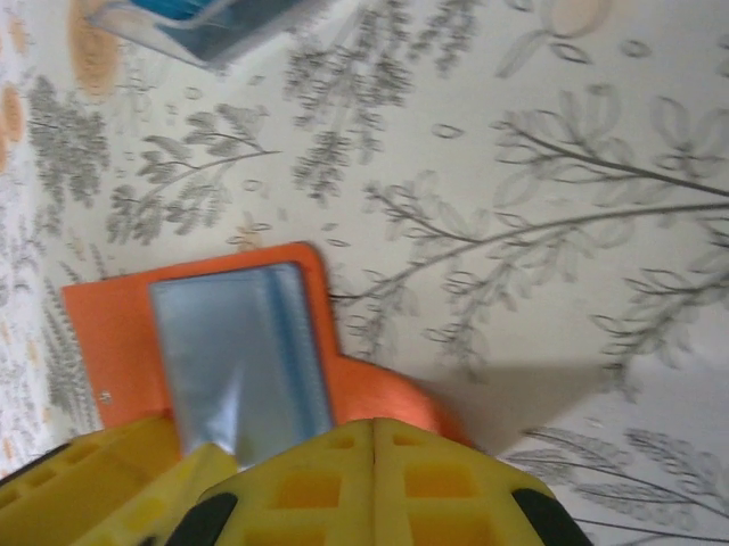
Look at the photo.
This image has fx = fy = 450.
(1) How far does the credit cards seen at (194, 17) lie from the point of view of this shot, in mm? Roughly is fine.
Solution: 106
(2) I'm wondering how far the credit cards seen at (194, 17) is from the spot at pixel (198, 96). (in mm) Roughly is fine.
Solution: 29
(3) From the camera, how far is the spot at pixel (198, 96), in mm? Roughly is fine.
Solution: 132
(4) Can you tell if the spot at pixel (330, 250) is closer to the camera than the spot at pixel (170, 182)? Write 1 for yes and 0 for no.
Solution: 1
(5) For the spot at pixel (396, 117) and the spot at pixel (680, 230), how much farther from the camera is the first, in mm? Roughly is fine.
Solution: 26
(6) Along the viewing direction, how far away is the spot at pixel (403, 125), in mm? Roughly is fine.
Solution: 92
